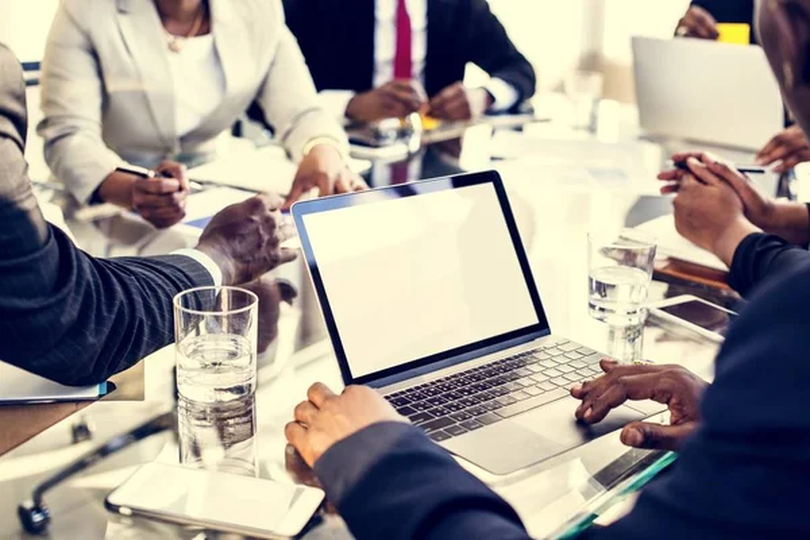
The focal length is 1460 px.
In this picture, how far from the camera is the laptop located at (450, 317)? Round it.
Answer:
149 centimetres.
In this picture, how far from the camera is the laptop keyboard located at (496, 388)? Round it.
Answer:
144 centimetres.
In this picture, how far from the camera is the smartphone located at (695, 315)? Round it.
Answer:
166 centimetres.
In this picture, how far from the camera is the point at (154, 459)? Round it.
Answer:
130 centimetres.
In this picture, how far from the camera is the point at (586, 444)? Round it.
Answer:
135 centimetres.
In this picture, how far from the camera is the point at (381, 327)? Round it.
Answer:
144 centimetres.
